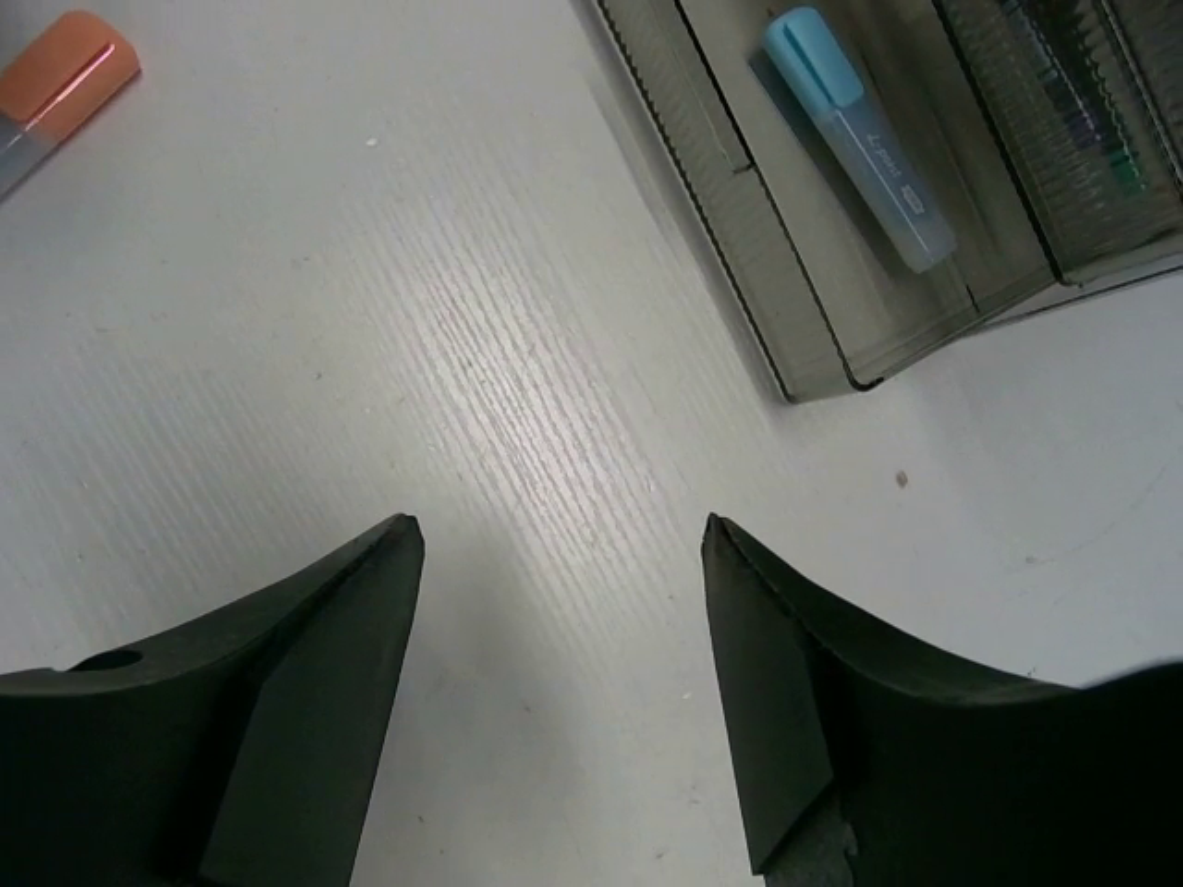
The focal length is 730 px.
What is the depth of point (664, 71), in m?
0.269
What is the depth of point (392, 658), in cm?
13.2
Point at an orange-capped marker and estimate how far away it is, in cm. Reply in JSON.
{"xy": [80, 63], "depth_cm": 23.5}
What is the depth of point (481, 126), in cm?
27.8
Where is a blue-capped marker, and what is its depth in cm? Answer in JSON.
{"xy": [803, 47], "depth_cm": 28.2}
